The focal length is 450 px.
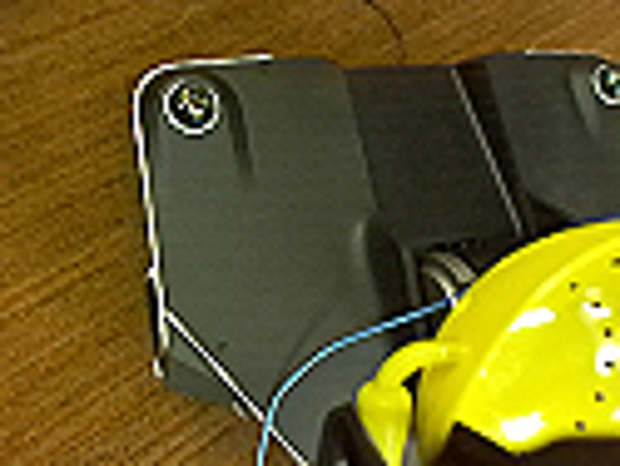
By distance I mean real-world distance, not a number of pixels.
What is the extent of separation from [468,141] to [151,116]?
0.367 metres

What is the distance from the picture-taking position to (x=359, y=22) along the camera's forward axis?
0.828 meters

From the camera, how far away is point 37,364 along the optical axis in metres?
0.637

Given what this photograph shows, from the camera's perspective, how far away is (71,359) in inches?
25.49

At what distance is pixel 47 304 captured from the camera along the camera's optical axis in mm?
647

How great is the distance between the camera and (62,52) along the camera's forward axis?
690 millimetres

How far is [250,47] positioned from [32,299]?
524mm

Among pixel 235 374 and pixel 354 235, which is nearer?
pixel 235 374

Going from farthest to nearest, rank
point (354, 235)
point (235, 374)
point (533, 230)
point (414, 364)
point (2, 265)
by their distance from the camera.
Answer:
point (2, 265), point (533, 230), point (354, 235), point (235, 374), point (414, 364)

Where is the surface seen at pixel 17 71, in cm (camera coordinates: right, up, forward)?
(-43.5, 24.0, 67.2)

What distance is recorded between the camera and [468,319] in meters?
0.139

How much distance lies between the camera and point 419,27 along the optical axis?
2.865ft

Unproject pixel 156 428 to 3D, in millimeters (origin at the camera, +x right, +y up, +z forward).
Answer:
(-226, -289, 663)

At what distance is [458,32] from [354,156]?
1.910 feet

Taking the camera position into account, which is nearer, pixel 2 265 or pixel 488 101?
pixel 488 101

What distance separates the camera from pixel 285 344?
0.409 metres

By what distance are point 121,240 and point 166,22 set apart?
36.5cm

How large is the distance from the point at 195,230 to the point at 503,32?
0.823 m

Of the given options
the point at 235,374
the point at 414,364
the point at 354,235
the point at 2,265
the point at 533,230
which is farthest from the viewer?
the point at 2,265

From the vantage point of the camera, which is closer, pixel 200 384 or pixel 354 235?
pixel 200 384

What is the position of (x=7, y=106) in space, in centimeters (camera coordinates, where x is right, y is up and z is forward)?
(-44.5, 18.6, 66.4)

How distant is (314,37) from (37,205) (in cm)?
53.2

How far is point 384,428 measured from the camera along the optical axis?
122 mm
